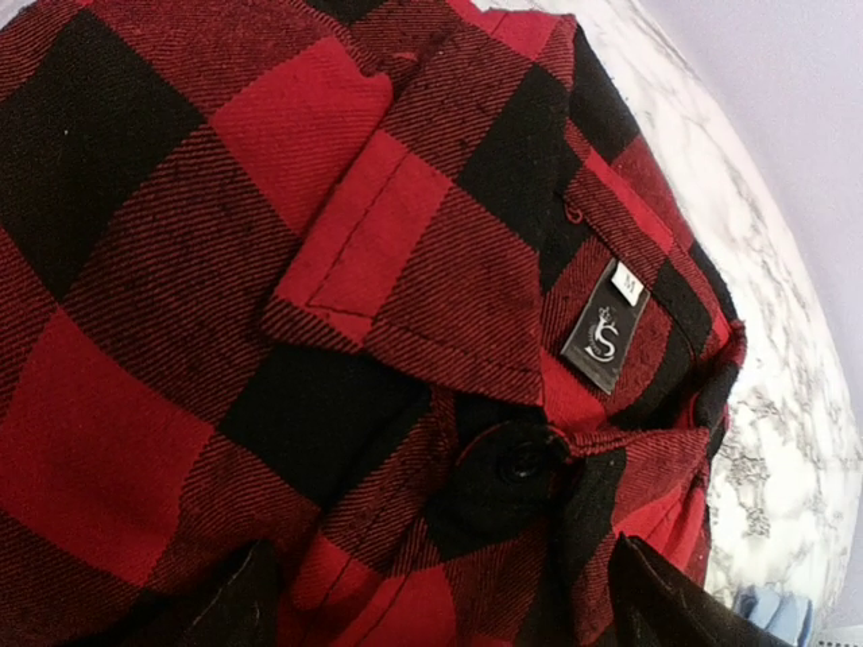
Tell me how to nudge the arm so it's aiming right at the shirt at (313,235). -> left: 23 mm / up: 71 mm
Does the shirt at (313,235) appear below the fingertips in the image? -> no
